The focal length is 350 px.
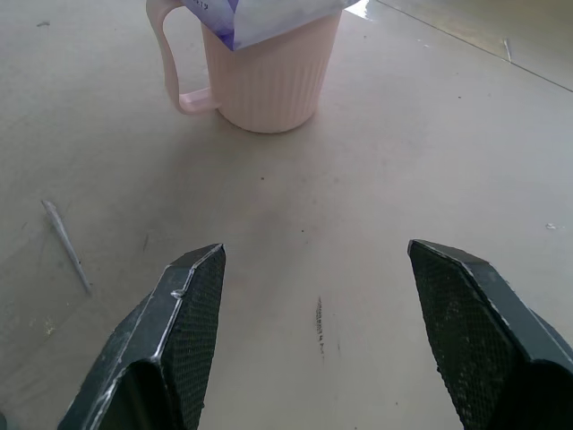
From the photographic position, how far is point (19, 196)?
19.1 cm

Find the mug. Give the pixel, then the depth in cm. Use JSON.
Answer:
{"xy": [269, 75], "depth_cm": 18.1}

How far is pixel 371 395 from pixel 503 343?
0.351 ft

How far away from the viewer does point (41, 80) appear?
9.09 inches

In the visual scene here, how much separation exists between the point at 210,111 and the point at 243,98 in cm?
3.5

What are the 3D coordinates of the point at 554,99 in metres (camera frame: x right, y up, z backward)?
(0.198, 0.083, -0.254)

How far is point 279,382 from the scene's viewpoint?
0.15m

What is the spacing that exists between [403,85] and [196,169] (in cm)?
15.4

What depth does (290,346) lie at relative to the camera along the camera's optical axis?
16.0 centimetres

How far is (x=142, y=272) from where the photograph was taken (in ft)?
0.57

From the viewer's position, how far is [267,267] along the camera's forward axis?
0.583 ft

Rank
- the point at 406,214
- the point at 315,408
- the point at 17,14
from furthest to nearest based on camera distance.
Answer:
the point at 17,14 → the point at 406,214 → the point at 315,408

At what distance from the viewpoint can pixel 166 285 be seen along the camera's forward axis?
0.07m

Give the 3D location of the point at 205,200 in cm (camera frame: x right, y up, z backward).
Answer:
(-4.2, 0.8, -19.4)

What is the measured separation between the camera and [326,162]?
0.21 metres

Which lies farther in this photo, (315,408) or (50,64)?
(50,64)

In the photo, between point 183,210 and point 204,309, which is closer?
point 204,309

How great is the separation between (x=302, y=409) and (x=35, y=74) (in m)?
0.26
